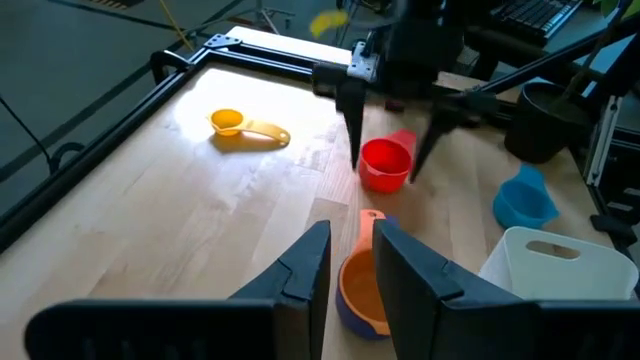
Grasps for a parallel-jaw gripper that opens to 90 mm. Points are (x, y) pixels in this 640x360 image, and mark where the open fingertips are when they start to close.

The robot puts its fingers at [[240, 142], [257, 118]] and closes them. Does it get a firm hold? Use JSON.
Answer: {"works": true}

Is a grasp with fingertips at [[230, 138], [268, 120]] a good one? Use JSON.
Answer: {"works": false, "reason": "finger_hits_object"}

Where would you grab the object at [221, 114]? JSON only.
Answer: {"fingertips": [[246, 143], [253, 115]]}

